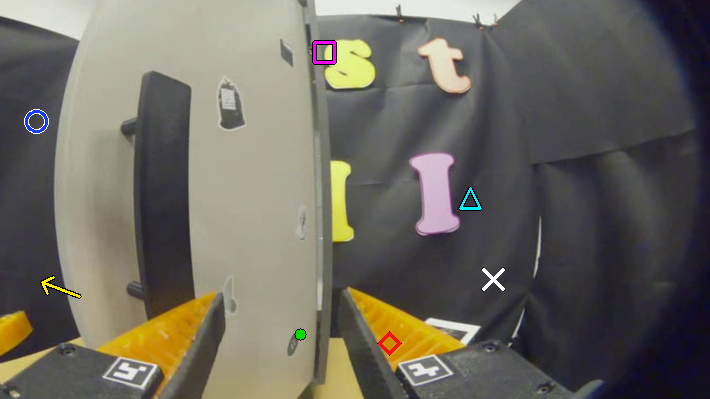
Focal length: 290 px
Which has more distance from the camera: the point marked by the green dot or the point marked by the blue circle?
point marked by the blue circle
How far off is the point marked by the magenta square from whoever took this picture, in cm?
99.5
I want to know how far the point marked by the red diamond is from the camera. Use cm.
10.0
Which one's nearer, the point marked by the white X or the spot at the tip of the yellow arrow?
spot at the tip of the yellow arrow
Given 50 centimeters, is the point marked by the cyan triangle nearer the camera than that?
nope
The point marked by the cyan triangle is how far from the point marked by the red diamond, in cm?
95.3
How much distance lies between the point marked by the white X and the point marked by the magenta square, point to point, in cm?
118.1
